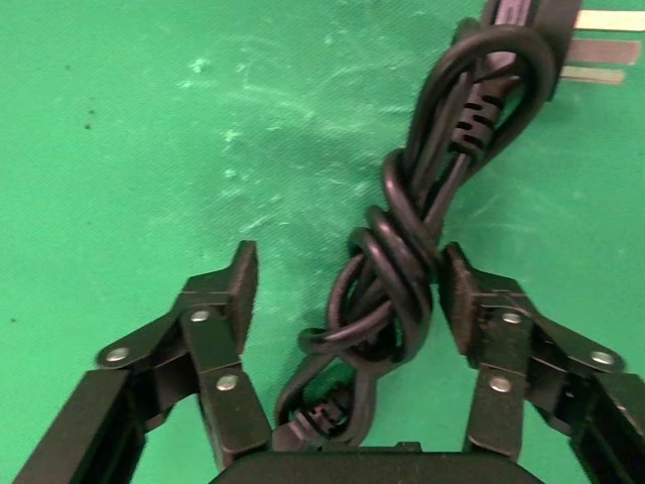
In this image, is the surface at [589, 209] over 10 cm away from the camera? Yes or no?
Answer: Yes.
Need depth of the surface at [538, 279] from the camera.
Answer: About 18.1 cm.
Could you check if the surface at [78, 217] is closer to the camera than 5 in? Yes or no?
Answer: No.
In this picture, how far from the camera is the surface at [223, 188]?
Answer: About 18.3 cm.
